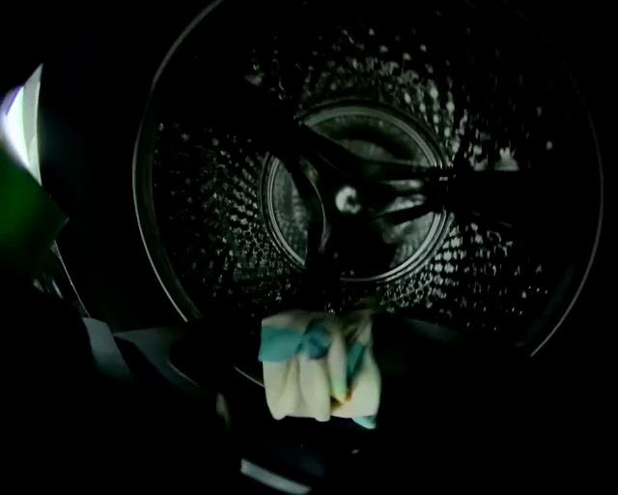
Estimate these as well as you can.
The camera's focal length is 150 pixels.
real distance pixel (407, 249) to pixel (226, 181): 49.1 cm.
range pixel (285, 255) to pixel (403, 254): 36.2 cm.
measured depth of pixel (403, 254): 36.9 cm.
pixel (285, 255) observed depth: 48.3 cm.
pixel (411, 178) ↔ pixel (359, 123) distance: 18.9 cm.
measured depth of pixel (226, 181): 29.1 cm.
